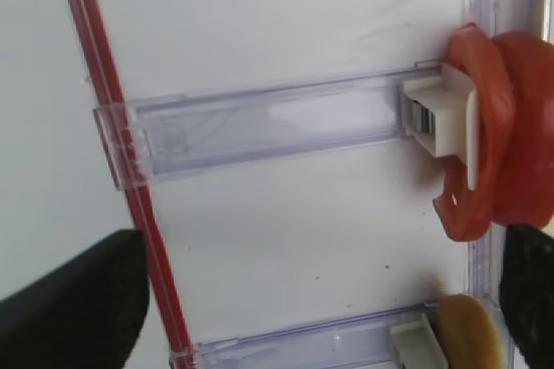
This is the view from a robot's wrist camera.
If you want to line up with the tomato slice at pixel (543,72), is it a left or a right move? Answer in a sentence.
The tomato slice at pixel (543,72) is positioned to the gripper's right.

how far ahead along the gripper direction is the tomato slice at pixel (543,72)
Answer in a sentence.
To be level with the tomato slice at pixel (543,72), the gripper must still advance 7.0 centimeters.

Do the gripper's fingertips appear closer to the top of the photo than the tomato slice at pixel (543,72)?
No.

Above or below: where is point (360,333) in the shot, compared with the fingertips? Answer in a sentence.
In the shot, point (360,333) is below the fingertips.

